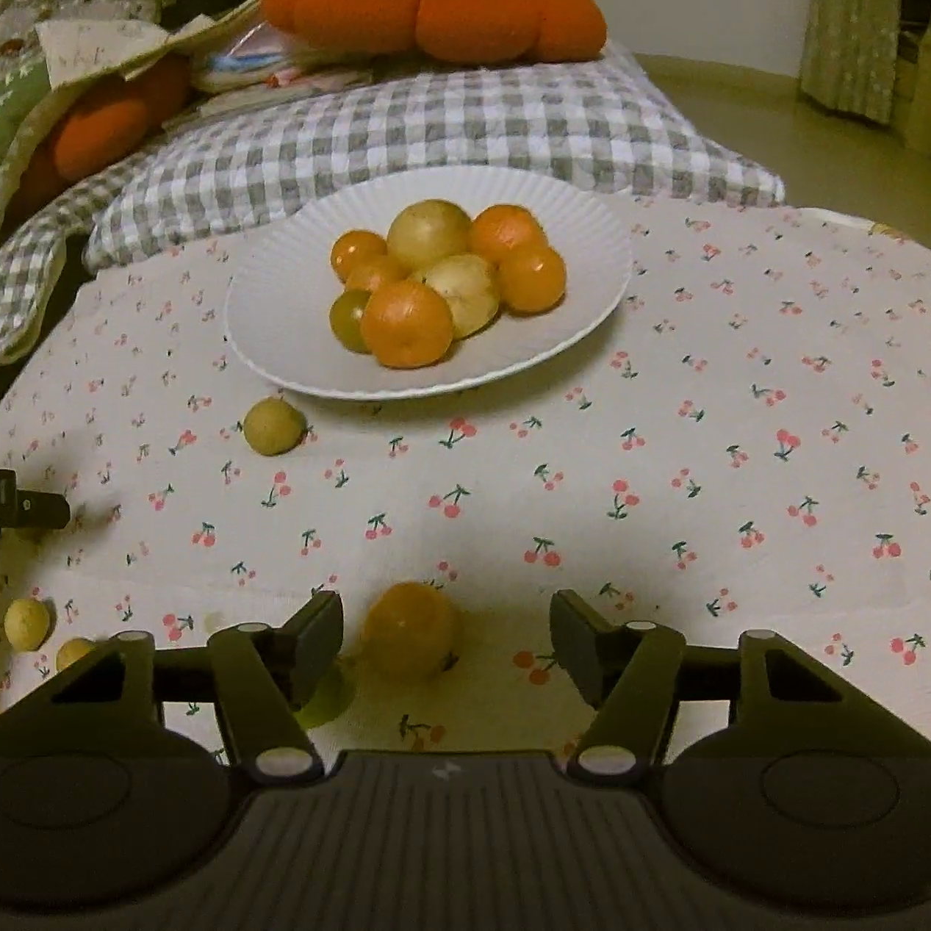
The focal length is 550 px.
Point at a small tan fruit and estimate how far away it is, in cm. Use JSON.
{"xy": [273, 426], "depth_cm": 24.7}
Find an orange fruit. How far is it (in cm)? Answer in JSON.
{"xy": [408, 629], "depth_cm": 17.3}
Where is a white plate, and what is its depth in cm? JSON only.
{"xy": [273, 320], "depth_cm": 26.7}
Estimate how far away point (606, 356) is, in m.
0.27
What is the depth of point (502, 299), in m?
0.25
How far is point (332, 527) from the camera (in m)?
0.23
